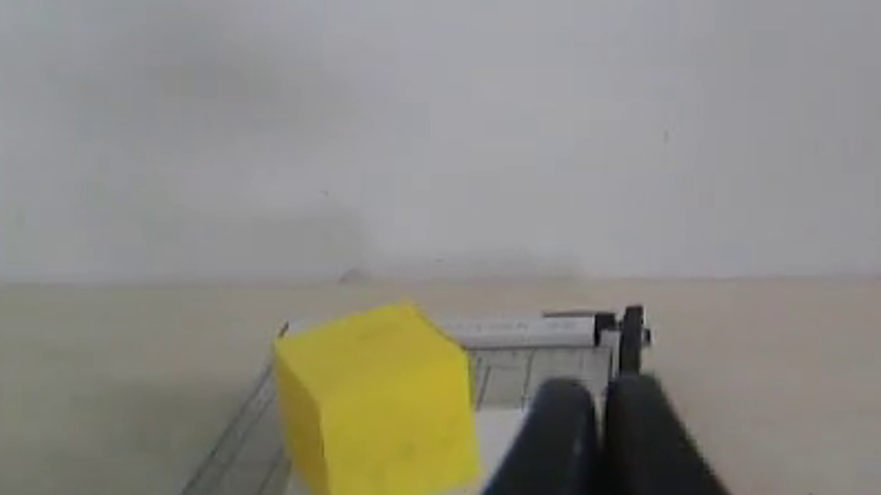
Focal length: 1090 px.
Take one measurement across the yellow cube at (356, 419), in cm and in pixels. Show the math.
Real span ≈ 8.0 cm
Edges: (287, 441), (469, 385)
Apparent span = sqrt((469 - 287)^2 + (441 - 385)^2) = 190 px
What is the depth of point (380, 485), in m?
0.429
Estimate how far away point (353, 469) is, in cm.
42.1
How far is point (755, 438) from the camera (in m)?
0.545
